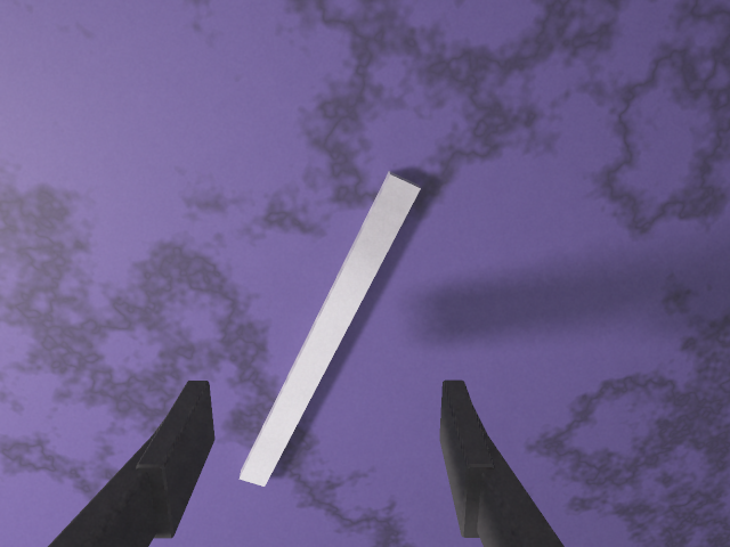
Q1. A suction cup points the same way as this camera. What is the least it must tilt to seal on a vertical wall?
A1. Approx. 66°.

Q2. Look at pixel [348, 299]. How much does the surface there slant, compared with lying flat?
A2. Approx. 0°.

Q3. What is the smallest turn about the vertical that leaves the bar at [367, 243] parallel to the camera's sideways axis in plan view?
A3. Approx. 64°.

